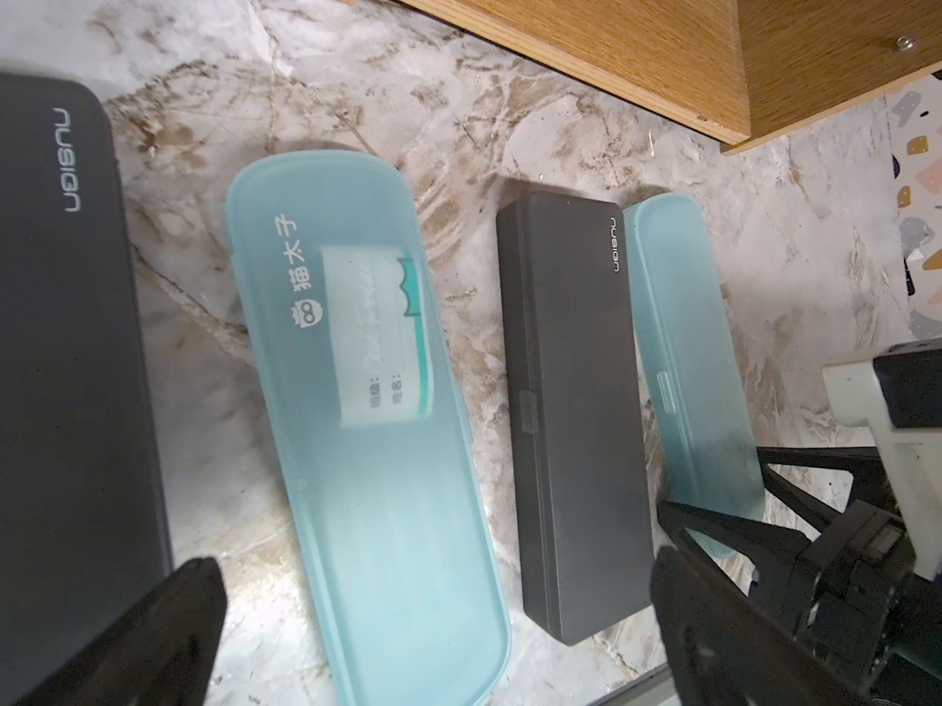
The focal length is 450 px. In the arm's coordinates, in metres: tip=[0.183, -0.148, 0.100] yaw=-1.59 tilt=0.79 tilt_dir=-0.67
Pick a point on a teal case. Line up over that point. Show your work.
Teal case: at (368, 417)
Where the gripper would land: (329, 502)
Offset right in the picture: about 0.013 m
Offset up in the picture: about 0.027 m
Picture right, in the arm's axes = (cos(yaw), sin(yaw)) = (cos(-1.59), sin(-1.59)) = (-0.019, -1.000)
Picture up, in the arm's axes = (-sin(yaw), cos(yaw)) = (1.000, -0.019)
Move = offset right * picture right + offset up * picture up = 0.013 * (-0.019, -1.000) + 0.027 * (1.000, -0.019) = (0.027, -0.014) m
New position = tip + move = (0.183, -0.148) + (0.027, -0.014) = (0.210, -0.162) m
Length of the move = sqrt(0.027^2 + (-0.014)^2) = 0.030 m
Lined up already (within 0.02 m)? 0.030 >= 0.02, so no
